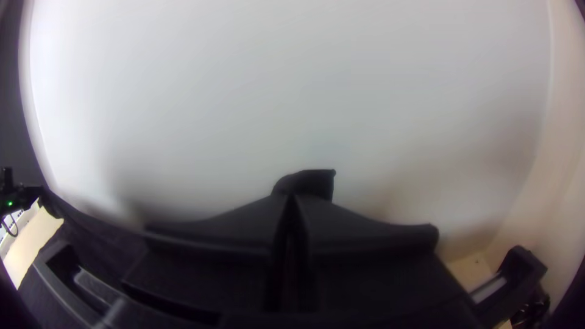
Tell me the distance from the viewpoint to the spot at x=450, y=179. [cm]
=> around 28.8 centimetres
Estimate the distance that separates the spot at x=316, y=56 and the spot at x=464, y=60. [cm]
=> around 22.3 centimetres
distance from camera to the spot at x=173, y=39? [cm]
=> around 23.5 centimetres
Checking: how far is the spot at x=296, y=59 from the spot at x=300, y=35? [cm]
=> around 3.0 centimetres
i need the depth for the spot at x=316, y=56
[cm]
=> around 23.6 centimetres
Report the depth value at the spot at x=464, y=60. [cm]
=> around 21.1 centimetres
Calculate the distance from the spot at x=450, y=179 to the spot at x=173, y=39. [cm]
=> around 49.7 centimetres
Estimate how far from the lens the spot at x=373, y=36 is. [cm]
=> around 21.9 centimetres
